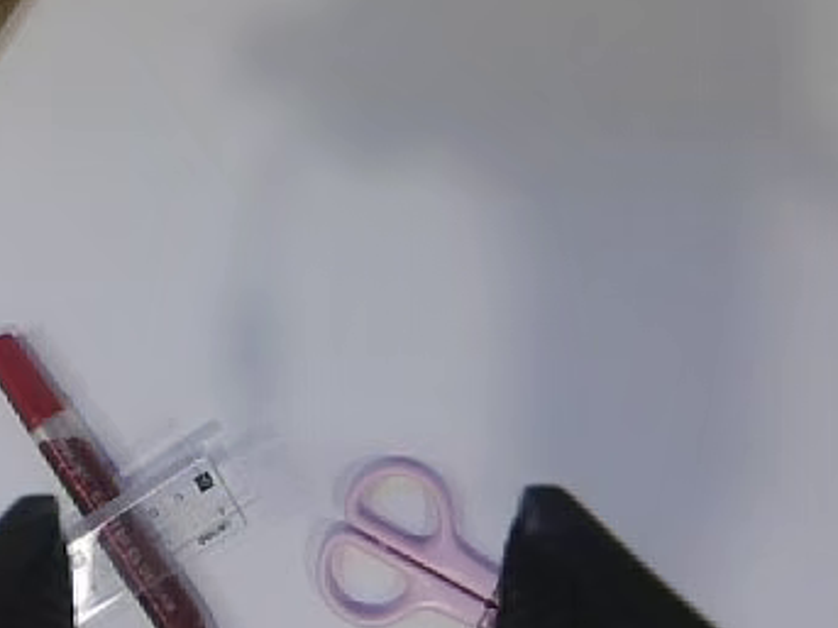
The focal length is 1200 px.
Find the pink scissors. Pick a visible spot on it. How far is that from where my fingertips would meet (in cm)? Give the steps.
Where the fingertips would meet: pixel (279, 524), depth: about 12.1 cm
Pink scissors: pixel (450, 582), depth: about 38.1 cm
Forward = object depth - fingertip depth = 38.1 - 12.1 = 26.0 cm
Right of the fingertips: about 5.2 cm
Down from the fingertips: about 7.3 cm
Total distance = sqrt(forward^2 + right^2 + down^2) = sqrt(26.0^2 + 5.2^2 + 7.3^2) = 27.5 cm
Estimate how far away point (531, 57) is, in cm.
39.2
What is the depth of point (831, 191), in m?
0.375
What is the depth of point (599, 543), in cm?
10.4
